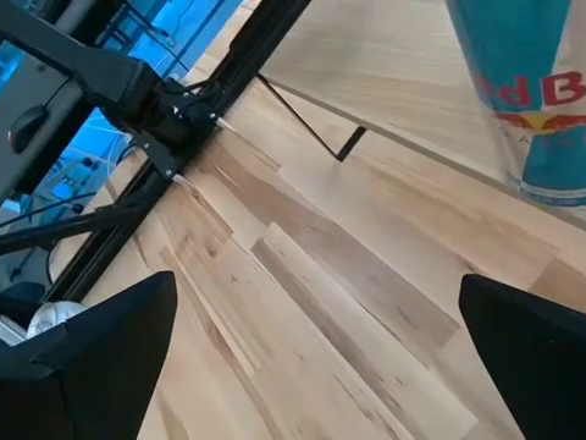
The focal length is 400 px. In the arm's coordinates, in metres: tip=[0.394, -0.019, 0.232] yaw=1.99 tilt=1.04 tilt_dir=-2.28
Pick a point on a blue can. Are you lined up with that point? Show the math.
Blue can: at (576, 111)
Spot straight below the gripper: (507, 385)
Gap right in the image ≈ 0.071 m
Gap up in the image ≈ 0.043 m
Image right, in the arm's axes = (cos(yaw), sin(yaw)) = (cos(1.99), sin(1.99)) = (-0.407, 0.913)
Image up, in the arm's axes = (-sin(yaw), cos(yaw)) = (-0.913, -0.407)
Move = gap right * image right + gap up * image up = 0.071 * (-0.407, 0.913) + 0.043 * (-0.913, -0.407) = (-0.068, 0.047) m
New position = tip + move = (0.394, -0.019) + (-0.068, 0.047) = (0.326, 0.028) m
Distance to move = sqrt((-0.068)^2 + 0.047^2) = 0.083 m
Lined up (within 0.02 m)? 0.083 >= 0.02, so no
